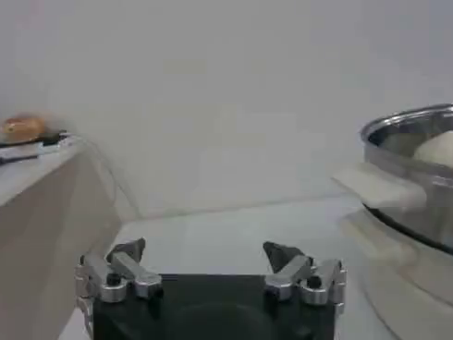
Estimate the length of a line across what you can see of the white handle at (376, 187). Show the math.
Actual span ≈ 8.5 cm
Opposite edges: (339, 171), (421, 207)
Span in the image = √((421 - 339)² + (207 - 171)²) = 90 px
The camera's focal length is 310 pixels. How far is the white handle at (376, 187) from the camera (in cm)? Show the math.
Distance from the camera = focal length × actual span / span in the image = 310 × 8.5 / 90 = 29.3 cm
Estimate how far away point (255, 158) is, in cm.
67.1
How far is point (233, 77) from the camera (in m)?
0.621
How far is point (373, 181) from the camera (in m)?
0.287
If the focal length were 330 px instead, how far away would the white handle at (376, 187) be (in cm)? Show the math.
Distance from the camera = focal length × actual span / span in the image = 330 × 8.5 / 90 = 31.2 cm
